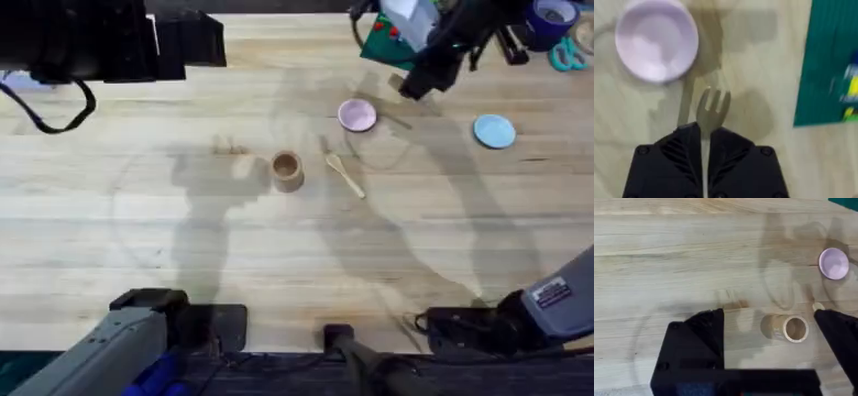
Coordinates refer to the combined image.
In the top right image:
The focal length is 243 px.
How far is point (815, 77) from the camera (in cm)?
29.5
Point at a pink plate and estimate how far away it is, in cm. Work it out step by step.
Location: (657, 40)
Edges: (615, 41), (698, 41)
Size in pixels = 698 - 615 = 83 px
Real size ~ 8.0 cm
Depth = focal length * real size / size in pixels = 243 * 8.0 / 83 = 23.4 cm
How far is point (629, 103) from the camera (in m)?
0.27
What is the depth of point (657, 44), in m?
0.24
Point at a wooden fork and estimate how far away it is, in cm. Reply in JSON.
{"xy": [712, 107], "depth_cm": 19.5}
